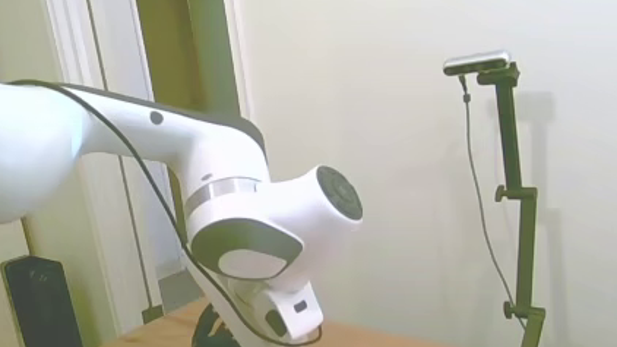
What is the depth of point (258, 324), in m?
0.70
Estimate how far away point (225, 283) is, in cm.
71.6
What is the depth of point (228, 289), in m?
0.71
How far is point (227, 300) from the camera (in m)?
0.72
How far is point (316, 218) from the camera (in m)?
0.57
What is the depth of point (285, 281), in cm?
63.5
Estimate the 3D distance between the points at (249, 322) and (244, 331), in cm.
1.6
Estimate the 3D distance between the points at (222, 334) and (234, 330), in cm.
3.5
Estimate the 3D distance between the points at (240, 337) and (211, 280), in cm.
8.0
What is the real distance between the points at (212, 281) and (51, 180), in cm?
30.8
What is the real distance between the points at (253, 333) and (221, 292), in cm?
6.6
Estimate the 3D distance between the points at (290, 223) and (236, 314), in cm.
19.8
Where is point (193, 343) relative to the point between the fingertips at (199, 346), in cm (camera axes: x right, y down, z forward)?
-0.6, -0.6, -1.2
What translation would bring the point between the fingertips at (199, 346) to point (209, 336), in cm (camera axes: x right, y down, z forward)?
2.0, -2.1, -3.7
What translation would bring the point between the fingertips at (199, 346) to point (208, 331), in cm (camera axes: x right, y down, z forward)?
1.8, -2.7, -3.8
